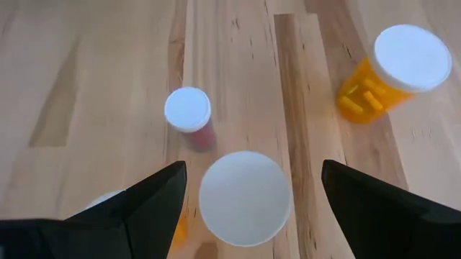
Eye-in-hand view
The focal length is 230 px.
the small medicine bottle at (x=404, y=68) L/R = right
end effector to the small medicine bottle at (x=404, y=68) axial (cm) = 4.5
